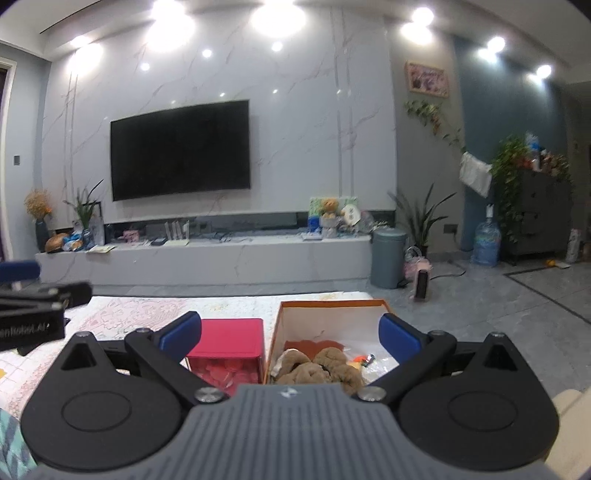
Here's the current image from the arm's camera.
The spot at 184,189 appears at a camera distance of 6.6 ft.
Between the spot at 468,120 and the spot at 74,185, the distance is 12.5 ft.
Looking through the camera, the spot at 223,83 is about 6.2 ft away.
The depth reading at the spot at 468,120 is 6.8 ft.
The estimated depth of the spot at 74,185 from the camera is 6.4 ft.
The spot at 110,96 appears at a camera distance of 5.9 ft.
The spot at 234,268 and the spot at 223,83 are 4.8 ft apart.
